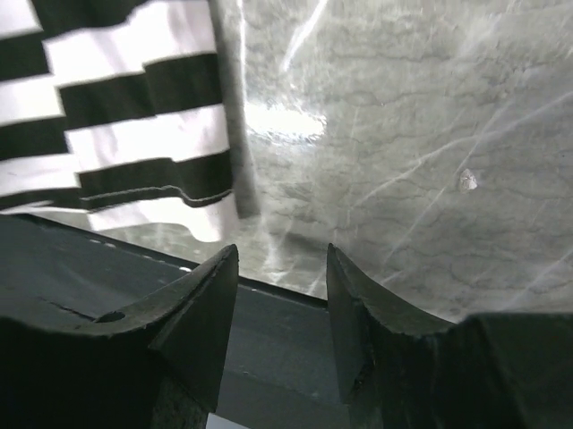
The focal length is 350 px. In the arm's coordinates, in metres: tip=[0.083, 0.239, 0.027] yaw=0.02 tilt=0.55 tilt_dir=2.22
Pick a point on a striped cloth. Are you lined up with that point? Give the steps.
Striped cloth: pixel (114, 124)
Where the gripper would land: (296, 235)
Error right in the image ≈ -0.082 m
Error up in the image ≈ 0.050 m
Image right, in the arm's axes = (cos(yaw), sin(yaw)) = (cos(0.02), sin(0.02)) = (1.000, 0.020)
Image up, in the arm's axes = (-sin(yaw), cos(yaw)) = (-0.020, 1.000)
Move = error right × image right + error up × image up = -0.082 × (1.000, 0.020) + 0.050 × (-0.020, 1.000) = (-0.083, 0.048) m
Goal = tip + move = (0.083, 0.239) + (-0.083, 0.048) = (0.000, 0.287) m
Length of the move = √((-0.083)² + 0.048²) = 0.096 m
Lined up (within 0.02 m)? 0.096 ≥ 0.02, so no
